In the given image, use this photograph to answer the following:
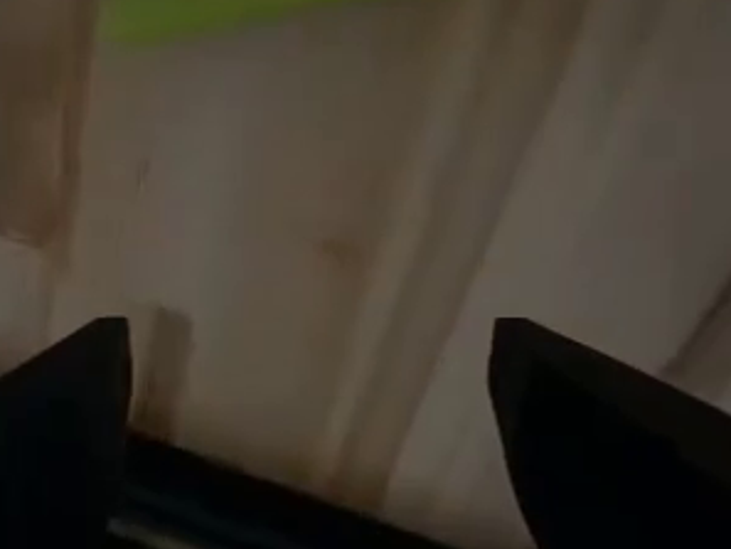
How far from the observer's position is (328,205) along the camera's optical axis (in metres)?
0.211

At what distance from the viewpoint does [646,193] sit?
0.641ft

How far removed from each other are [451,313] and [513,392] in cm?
11.4

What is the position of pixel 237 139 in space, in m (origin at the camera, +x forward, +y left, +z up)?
(0.205, 0.034, 0.036)

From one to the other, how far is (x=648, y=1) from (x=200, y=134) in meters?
0.110

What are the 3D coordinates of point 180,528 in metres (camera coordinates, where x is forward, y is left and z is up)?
(0.262, 0.061, -0.083)

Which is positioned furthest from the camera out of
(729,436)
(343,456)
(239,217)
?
(343,456)

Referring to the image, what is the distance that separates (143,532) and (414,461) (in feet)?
0.323

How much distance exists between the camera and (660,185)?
194mm

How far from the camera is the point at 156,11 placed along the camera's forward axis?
0.553 feet

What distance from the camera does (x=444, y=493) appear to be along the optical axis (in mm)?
255

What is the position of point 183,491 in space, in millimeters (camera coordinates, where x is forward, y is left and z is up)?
(259, 60, -70)

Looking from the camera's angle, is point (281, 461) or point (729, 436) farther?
point (281, 461)

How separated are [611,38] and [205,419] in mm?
165

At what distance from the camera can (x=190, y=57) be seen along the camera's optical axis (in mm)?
196

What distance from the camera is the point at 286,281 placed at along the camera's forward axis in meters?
0.226

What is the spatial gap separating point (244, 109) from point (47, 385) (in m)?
0.133

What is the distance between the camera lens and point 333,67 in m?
0.191

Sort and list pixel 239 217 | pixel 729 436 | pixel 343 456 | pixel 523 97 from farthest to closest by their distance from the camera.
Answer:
pixel 343 456 → pixel 239 217 → pixel 523 97 → pixel 729 436

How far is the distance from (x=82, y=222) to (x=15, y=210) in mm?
22

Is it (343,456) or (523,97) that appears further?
(343,456)

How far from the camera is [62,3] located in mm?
194

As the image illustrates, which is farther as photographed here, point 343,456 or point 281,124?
point 343,456
